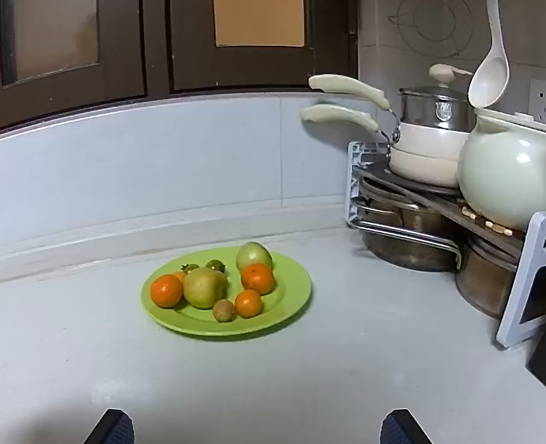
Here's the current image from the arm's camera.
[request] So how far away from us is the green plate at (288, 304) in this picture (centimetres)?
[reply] approx. 44.3 centimetres
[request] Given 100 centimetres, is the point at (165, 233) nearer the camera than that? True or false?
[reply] true
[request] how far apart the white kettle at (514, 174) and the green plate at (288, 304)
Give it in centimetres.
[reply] approx. 30.4 centimetres
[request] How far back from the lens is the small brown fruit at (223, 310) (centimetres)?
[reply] approx. 41.6 centimetres
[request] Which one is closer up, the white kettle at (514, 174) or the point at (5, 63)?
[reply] the white kettle at (514, 174)
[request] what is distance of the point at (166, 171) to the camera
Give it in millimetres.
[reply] approx. 608 millimetres
